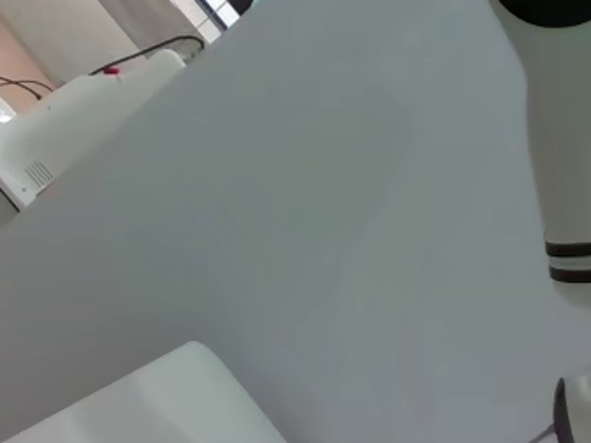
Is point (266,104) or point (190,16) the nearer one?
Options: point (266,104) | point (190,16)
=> point (266,104)
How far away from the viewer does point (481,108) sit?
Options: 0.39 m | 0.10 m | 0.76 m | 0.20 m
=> 0.76 m
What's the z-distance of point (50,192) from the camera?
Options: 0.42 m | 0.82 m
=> 0.82 m
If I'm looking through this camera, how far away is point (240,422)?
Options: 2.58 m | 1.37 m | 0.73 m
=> 0.73 m
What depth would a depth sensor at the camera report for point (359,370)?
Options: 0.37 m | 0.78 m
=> 0.78 m
